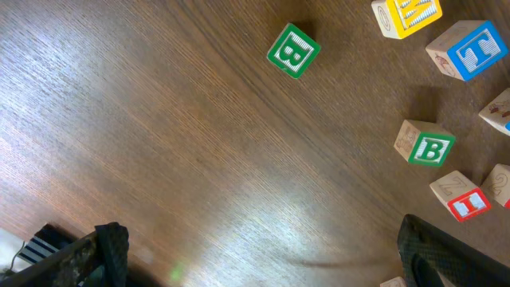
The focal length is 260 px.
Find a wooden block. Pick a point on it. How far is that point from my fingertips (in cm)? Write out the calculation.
Where the fingertips would meet: pixel (252, 235), depth ≈ 9.5 cm
Wooden block: pixel (460, 196), depth ≈ 23.5 cm
Ahead = object depth - fingertip depth = 23.5 - 9.5 = 14.0 cm
Right of the fingertips ≈ 19.0 cm
Down from the fingertips ≈ 1.4 cm
Total distance = sqrt(ahead^2 + right^2 + down^2) = sqrt(14.0^2 + 19.0^2 + 1.4^2) = 23.6 cm
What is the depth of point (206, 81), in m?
0.238
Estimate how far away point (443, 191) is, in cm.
25.1
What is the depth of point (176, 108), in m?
0.252
